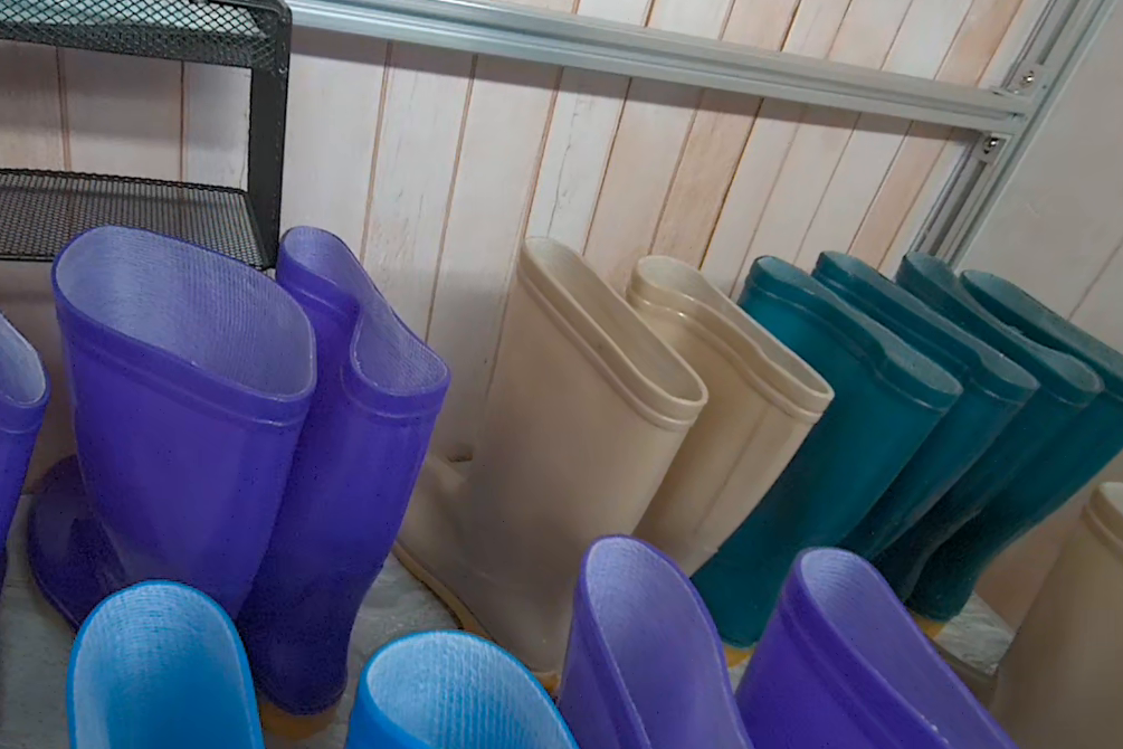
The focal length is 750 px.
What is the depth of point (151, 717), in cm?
21.7
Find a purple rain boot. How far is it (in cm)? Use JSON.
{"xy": [378, 371], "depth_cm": 33.3}
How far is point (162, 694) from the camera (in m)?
0.22
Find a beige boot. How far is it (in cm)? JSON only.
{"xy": [595, 399], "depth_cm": 40.5}
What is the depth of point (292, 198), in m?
0.57
